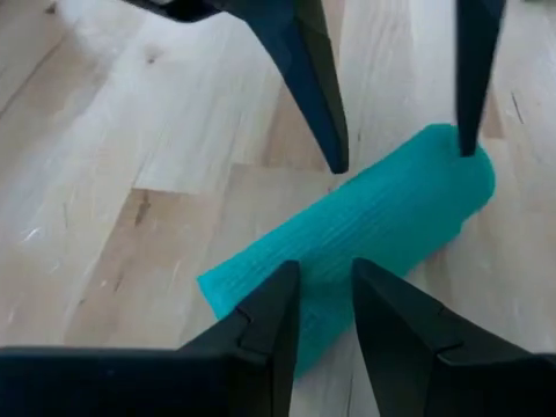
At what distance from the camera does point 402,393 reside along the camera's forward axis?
0.068m

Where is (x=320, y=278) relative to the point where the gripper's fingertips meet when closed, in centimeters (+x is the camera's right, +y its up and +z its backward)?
(0.0, -0.1, 0.0)

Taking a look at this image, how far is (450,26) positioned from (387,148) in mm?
118

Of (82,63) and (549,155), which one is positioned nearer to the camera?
(549,155)

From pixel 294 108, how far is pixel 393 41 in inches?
3.35

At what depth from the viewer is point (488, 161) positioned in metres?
0.134

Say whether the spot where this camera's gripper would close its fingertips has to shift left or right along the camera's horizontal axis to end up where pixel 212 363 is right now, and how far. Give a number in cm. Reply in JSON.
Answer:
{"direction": "left", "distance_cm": 1.8}

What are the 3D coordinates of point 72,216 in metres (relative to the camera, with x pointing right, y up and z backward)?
(-0.090, -0.003, -0.166)

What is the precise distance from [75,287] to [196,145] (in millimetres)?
83

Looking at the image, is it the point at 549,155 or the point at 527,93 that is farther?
the point at 527,93

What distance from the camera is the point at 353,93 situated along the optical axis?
0.668 feet

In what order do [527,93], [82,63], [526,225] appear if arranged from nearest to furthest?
[526,225] → [527,93] → [82,63]

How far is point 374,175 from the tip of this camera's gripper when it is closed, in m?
0.041

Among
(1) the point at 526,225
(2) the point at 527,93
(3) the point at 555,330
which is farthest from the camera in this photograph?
(2) the point at 527,93

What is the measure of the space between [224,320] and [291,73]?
0.086 m

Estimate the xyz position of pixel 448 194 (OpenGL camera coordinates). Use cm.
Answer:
(5.8, 0.5, -12.5)

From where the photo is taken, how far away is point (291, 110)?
198 millimetres

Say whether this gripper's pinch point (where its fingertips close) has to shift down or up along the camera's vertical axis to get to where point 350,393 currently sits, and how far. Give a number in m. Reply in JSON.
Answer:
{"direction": "down", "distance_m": 0.041}

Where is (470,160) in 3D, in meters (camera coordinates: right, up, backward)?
(0.068, 0.017, -0.130)

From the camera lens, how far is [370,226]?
11.6cm

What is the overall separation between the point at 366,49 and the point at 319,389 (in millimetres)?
190

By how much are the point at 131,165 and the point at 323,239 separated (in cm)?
11.2

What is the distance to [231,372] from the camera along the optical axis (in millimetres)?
34

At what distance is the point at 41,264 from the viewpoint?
15.3 cm

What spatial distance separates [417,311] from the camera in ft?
0.234

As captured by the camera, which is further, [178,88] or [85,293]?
[178,88]

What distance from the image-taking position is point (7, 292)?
147mm
